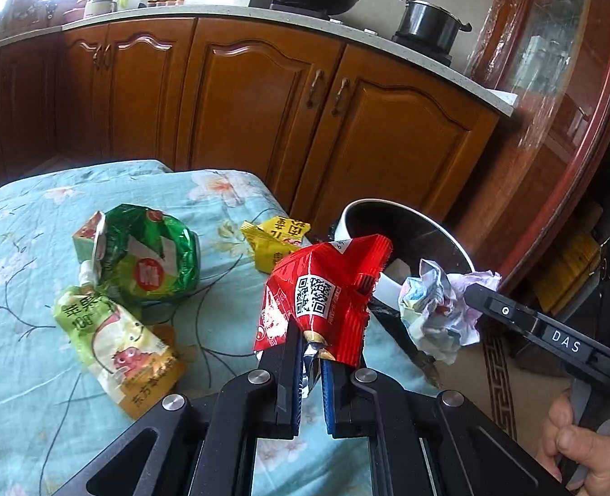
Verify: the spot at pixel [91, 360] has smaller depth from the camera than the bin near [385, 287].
Yes.
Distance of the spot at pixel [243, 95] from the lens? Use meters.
0.693 m.
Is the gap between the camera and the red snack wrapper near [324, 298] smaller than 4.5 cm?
No.
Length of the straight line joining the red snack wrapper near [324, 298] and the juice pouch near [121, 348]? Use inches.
5.4 in.
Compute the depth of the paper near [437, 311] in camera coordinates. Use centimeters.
18.5 cm.
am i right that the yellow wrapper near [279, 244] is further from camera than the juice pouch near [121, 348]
Yes.
